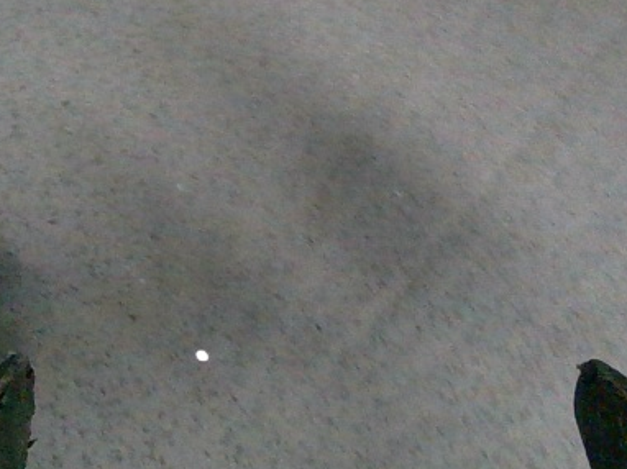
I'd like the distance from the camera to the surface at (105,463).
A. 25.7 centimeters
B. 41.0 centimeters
A
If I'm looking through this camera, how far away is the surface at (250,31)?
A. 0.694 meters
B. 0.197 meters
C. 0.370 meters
C
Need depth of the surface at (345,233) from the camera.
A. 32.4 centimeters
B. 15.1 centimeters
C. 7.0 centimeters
A
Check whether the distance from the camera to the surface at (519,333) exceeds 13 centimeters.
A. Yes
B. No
A
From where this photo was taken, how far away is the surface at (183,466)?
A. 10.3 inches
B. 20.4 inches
A
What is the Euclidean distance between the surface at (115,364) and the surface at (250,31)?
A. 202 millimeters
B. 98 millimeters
A
